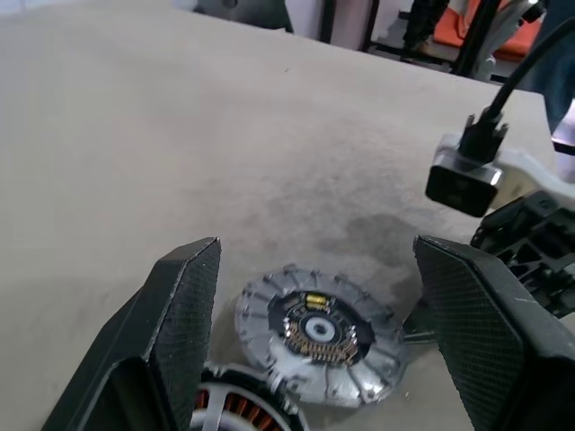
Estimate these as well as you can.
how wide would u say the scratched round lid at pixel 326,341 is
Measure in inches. About 3.3 inches across.
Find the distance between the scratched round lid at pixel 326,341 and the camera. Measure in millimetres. Depth: 170 millimetres.
